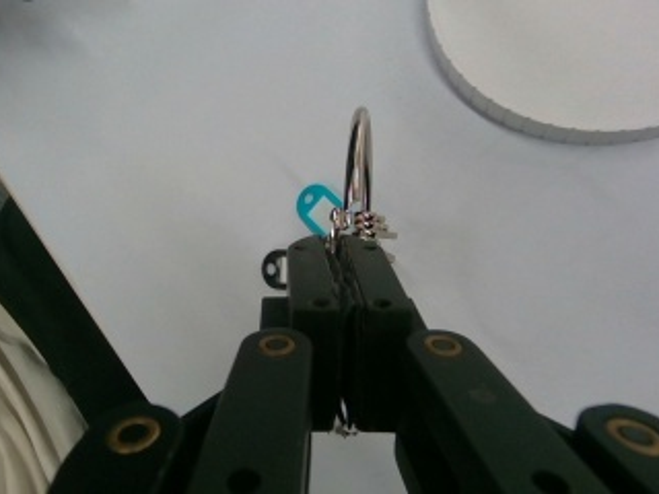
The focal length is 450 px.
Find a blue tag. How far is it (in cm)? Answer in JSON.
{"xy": [318, 200], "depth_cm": 25.1}
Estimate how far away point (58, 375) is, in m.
0.35
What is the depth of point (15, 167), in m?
0.32
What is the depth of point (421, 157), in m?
0.24
